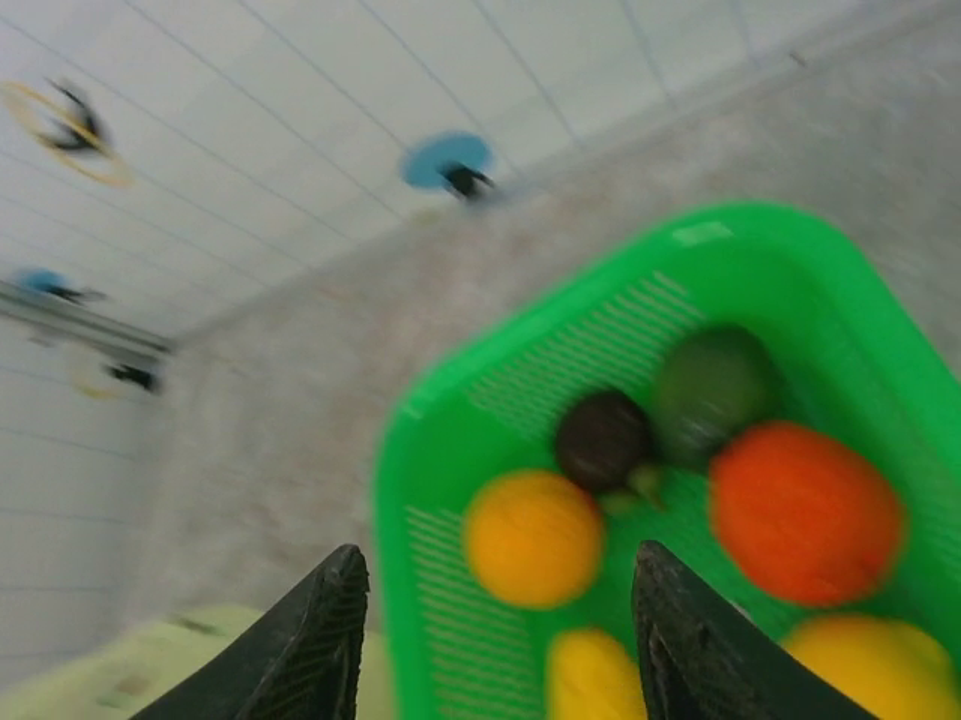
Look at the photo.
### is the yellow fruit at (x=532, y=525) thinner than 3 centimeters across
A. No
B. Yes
A. No

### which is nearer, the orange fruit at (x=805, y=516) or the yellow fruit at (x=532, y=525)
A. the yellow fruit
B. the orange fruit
B. the orange fruit

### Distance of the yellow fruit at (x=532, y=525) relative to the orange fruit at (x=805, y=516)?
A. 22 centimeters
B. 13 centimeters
B. 13 centimeters

